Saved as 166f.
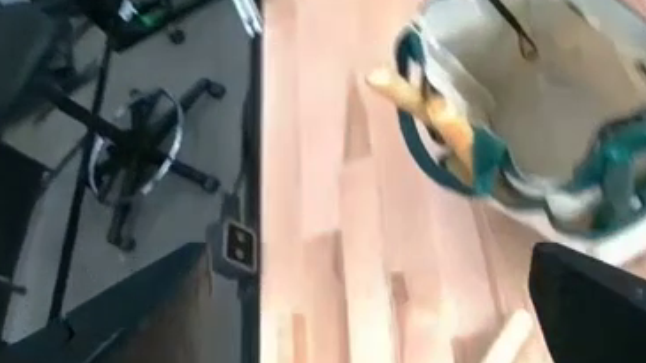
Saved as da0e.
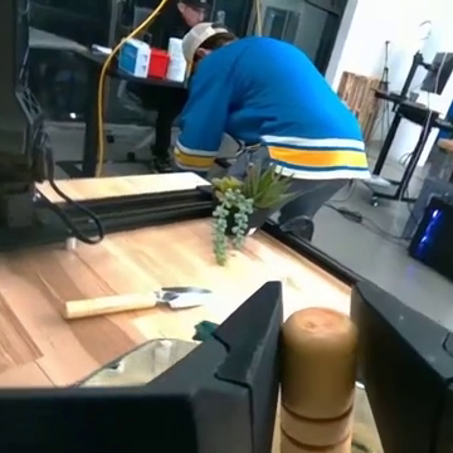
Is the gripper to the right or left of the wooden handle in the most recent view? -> Right.
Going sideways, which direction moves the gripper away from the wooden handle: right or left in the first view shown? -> Left.
